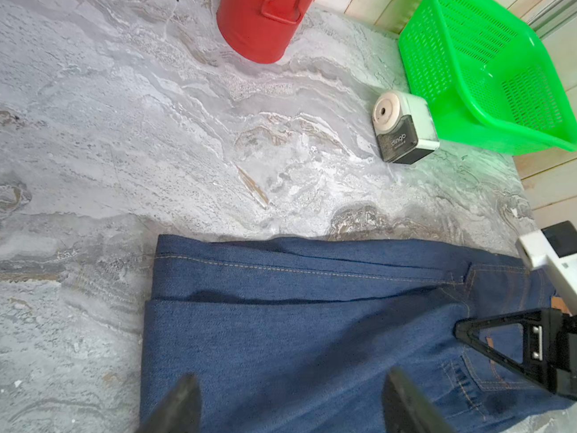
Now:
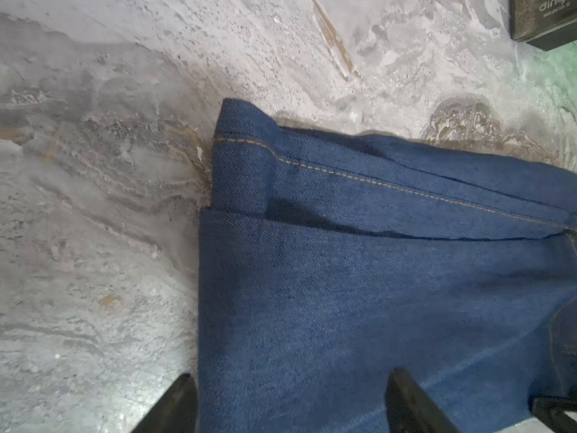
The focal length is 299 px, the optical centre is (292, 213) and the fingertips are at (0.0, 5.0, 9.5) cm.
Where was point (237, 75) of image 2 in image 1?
[191, 219]
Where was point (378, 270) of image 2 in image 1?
[283, 330]
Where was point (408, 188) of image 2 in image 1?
[306, 270]
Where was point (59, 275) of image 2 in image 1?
[77, 362]
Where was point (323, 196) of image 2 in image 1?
[242, 283]
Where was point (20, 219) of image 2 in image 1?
[56, 327]
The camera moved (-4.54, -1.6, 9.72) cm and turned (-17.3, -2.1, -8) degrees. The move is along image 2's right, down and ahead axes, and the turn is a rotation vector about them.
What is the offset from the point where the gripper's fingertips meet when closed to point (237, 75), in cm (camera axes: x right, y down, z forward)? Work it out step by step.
Match in image 1: (191, 219)
Lens distortion: small, but non-square pixels can throw off triangulation
Estimated depth ≈ 16.6 cm
Right of the camera ≈ -3.1 cm
Down from the camera ≈ -7.2 cm
Offset = (right, down, depth) - fingertips = (-3.1, -7.2, 16.6) - (0.0, 5.0, 9.5) = (-3.1, -12.2, 7.1) cm
Between the fingers? no
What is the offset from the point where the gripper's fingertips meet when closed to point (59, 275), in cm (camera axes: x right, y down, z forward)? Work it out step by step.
Match in image 1: (77, 362)
Lens distortion: small, but non-square pixels can throw off triangulation
Estimated depth ≈ 13.3 cm
Right of the camera ≈ -10.4 cm
Down from the camera ≈ 2.6 cm
Offset = (right, down, depth) - fingertips = (-10.4, 2.6, 13.3) - (0.0, 5.0, 9.5) = (-10.4, -2.4, 3.8) cm
Between the fingers? no
